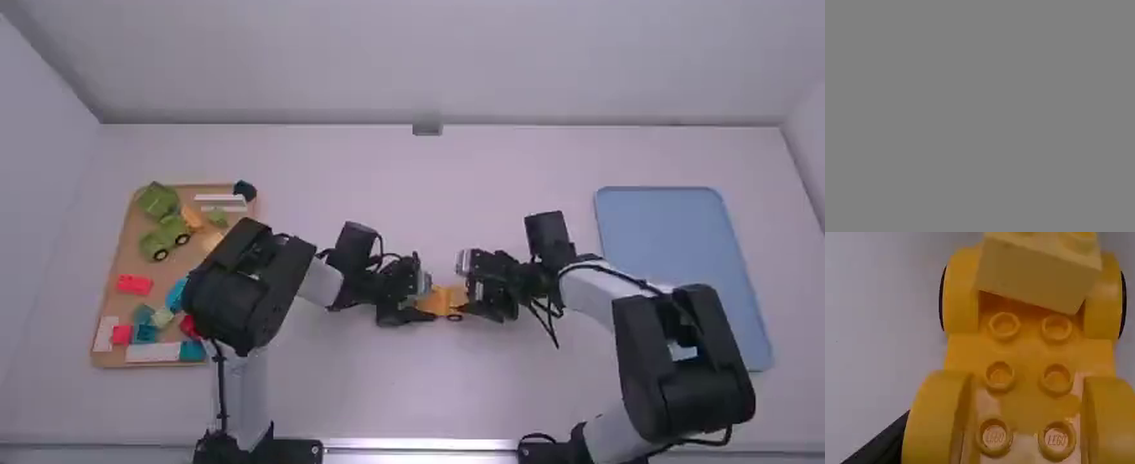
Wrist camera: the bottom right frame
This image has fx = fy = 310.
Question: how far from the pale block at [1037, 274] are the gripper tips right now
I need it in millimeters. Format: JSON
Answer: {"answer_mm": 45}

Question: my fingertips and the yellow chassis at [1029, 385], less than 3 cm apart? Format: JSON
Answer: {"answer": true}

